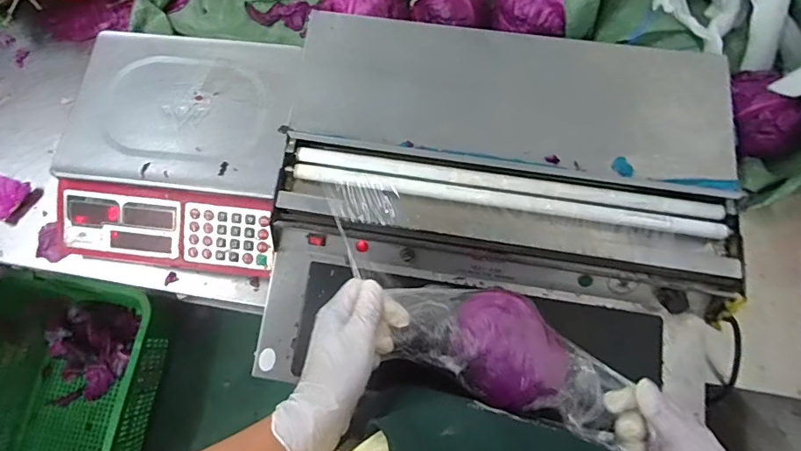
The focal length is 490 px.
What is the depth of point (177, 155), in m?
0.61
